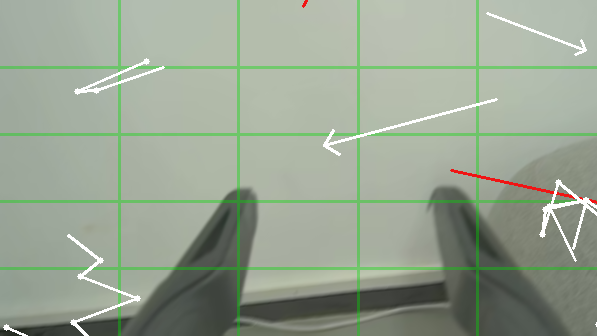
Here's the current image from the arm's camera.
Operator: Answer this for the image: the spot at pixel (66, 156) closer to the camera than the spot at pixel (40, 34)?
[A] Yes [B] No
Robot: [B] No
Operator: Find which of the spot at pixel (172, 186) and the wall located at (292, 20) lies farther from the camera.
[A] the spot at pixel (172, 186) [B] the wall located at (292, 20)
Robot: [A] the spot at pixel (172, 186)
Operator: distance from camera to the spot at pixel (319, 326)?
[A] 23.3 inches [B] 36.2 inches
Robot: [A] 23.3 inches
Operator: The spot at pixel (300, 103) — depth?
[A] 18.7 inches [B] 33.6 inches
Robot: [A] 18.7 inches
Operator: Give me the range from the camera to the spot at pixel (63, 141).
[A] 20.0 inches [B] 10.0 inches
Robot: [A] 20.0 inches
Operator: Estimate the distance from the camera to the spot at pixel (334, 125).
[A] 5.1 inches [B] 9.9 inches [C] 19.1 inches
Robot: [C] 19.1 inches
